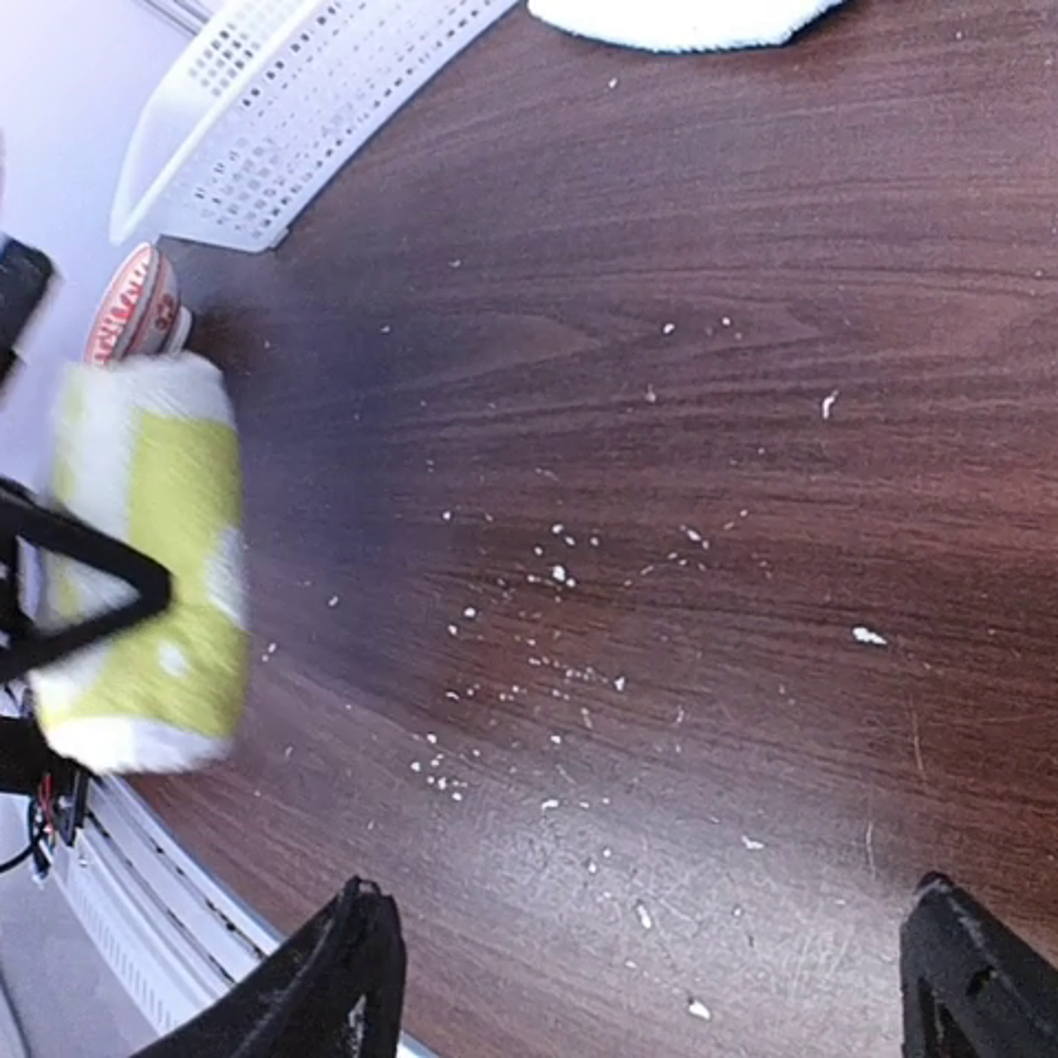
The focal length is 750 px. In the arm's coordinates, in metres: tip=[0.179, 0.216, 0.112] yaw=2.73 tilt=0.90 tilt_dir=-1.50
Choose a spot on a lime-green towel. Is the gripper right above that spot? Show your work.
Lime-green towel: pixel (150, 699)
Spot straight below the gripper: (849, 851)
Gap right in the picture ≈ -0.177 m
Gap up in the picture ≈ 0.038 m
Picture right, in the arm's axes = (cos(yaw), sin(yaw)) = (cos(2.73), sin(2.73)) = (-0.916, 0.400)
Picture up, in the arm's axes = (-sin(yaw), cos(yaw)) = (-0.400, -0.916)
Move = gap right · picture right + gap up · picture up = -0.177 · (-0.916, 0.400) + 0.038 · (-0.400, -0.916) = (0.147, -0.106) m
Target = tip + move = (0.179, 0.216) + (0.147, -0.106) = (0.326, 0.110) m
Distance to move = √(0.147² + (-0.106)²) = 0.181 m
Lined up (within 0.02 m)? 0.181 ≥ 0.02, so no
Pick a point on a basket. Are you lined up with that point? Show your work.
Basket: pixel (283, 87)
Spot straight below the gripper: (849, 851)
Gap right in the picture ≈ -0.228 m
Gap up in the picture ≈ 0.367 m
Picture right, in the arm's axes = (cos(yaw), sin(yaw)) = (cos(2.73), sin(2.73)) = (-0.916, 0.400)
Picture up, in the arm's axes = (-sin(yaw), cos(yaw)) = (-0.400, -0.916)
Move = gap right · picture right + gap up · picture up = -0.228 · (-0.916, 0.400) + 0.367 · (-0.400, -0.916) = (0.062, -0.427) m
Target = tip + move = (0.179, 0.216) + (0.062, -0.427) = (0.241, -0.211) m
Distance to move = √(0.062² + (-0.427)²) = 0.431 m
Lined up (within 0.02 m)? 0.431 ≥ 0.02, so no
